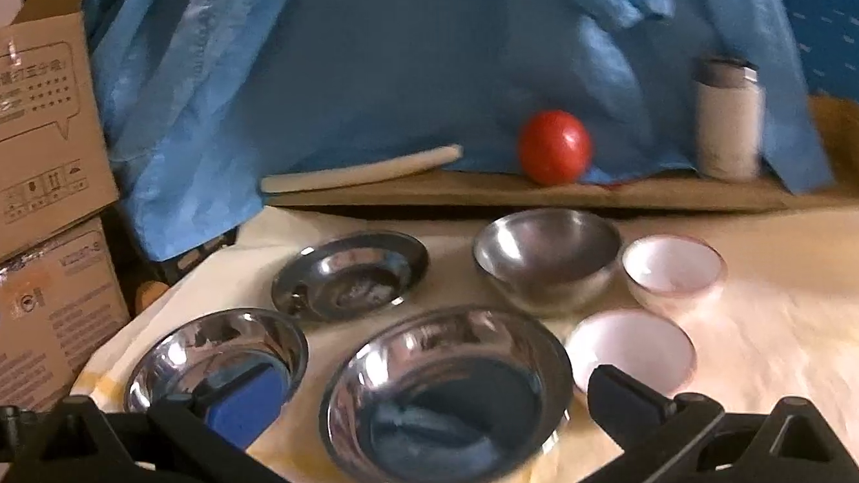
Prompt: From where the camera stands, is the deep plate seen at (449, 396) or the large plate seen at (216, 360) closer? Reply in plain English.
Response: The deep plate sits closer.

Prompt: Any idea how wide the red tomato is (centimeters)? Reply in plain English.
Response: About 7.2 cm.

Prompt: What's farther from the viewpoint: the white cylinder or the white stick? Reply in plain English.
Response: The white stick is further away.

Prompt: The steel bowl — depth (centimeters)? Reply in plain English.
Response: About 40.2 cm from the camera.

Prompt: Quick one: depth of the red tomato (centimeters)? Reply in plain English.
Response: 41.4 cm, roughly.

